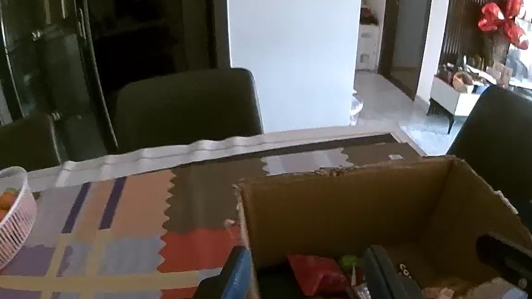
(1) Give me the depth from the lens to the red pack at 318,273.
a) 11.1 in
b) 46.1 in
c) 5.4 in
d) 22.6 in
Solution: a) 11.1 in
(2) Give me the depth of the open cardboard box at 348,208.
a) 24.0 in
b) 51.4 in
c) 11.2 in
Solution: c) 11.2 in
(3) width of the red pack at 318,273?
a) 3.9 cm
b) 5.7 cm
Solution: b) 5.7 cm
